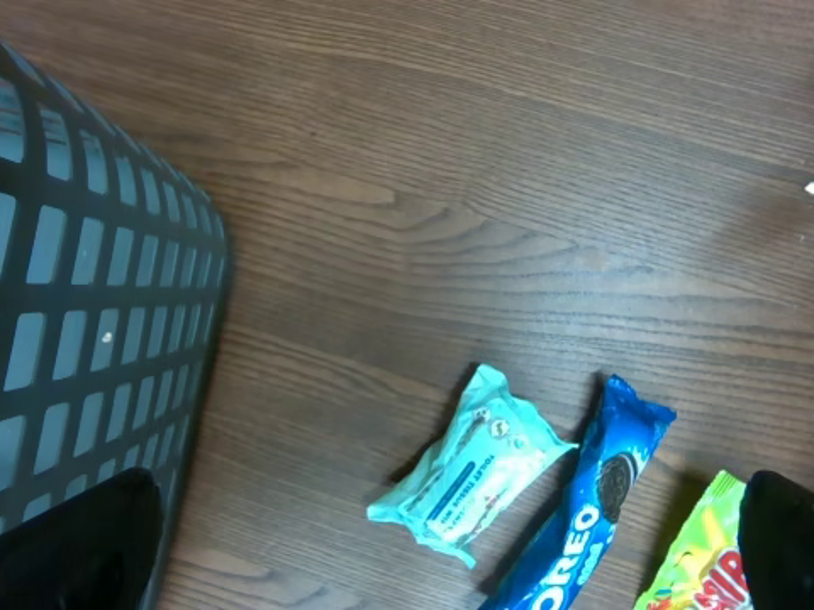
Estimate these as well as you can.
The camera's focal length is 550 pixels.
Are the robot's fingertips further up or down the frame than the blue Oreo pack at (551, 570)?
The robot's fingertips are further up in the frame.

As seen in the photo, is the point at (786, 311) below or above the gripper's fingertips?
In the photo, the point at (786, 311) is above the gripper's fingertips.

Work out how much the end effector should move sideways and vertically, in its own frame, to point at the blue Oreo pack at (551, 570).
Go 6.8 centimeters to the right and 22.5 centimeters down.

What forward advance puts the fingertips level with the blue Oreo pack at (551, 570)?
Still 16.3 centimeters.

